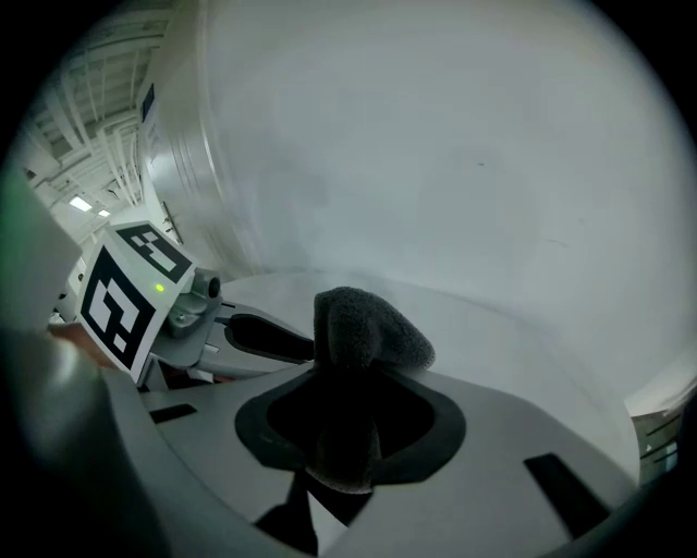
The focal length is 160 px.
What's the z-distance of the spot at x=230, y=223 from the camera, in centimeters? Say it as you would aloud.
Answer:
fifty-six centimetres
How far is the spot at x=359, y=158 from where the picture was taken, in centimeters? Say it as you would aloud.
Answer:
twenty-five centimetres
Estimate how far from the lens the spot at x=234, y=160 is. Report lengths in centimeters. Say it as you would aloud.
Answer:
thirty-six centimetres
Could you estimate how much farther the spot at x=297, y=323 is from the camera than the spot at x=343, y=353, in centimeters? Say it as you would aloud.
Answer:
twenty-five centimetres
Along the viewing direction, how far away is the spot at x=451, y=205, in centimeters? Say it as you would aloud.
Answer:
twenty-three centimetres
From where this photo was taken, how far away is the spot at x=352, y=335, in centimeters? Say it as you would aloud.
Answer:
nine centimetres
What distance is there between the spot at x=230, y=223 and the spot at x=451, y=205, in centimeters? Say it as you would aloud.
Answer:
seventy-three centimetres
